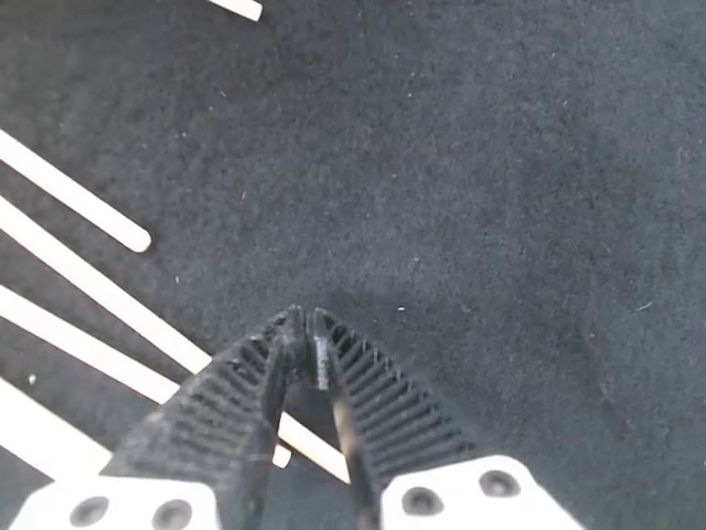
Looking at this photo, what's the depth of the spot at pixel (583, 154) (cm)? Don't use digits.
Seventeen centimetres.
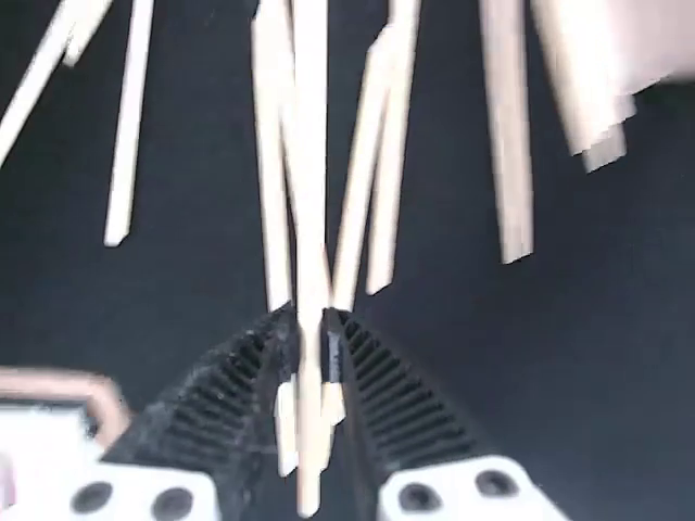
Looking at this photo, what's the depth of the spot at pixel (17, 254) (cm)? Don't use digits.
Eighteen centimetres.
